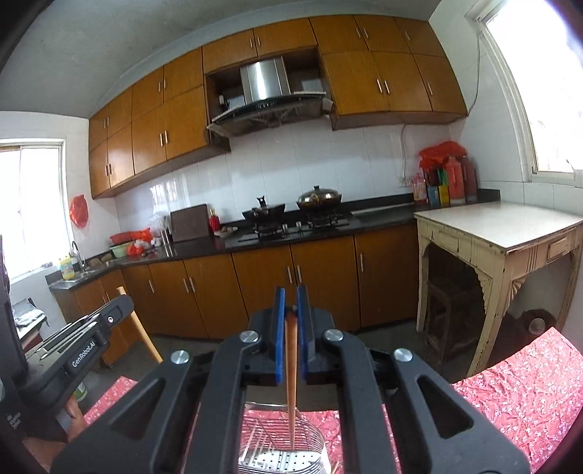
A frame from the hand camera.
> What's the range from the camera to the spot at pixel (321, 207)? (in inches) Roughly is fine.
Roughly 57 in.
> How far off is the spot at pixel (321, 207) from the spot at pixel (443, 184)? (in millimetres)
Roughly 1028 mm.
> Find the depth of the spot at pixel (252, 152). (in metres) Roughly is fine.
Roughly 1.76 m.
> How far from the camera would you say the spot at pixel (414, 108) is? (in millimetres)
Roughly 1199 mm.
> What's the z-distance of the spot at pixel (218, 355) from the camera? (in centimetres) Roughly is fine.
Roughly 7 cm.
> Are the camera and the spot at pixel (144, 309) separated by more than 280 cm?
Nope.
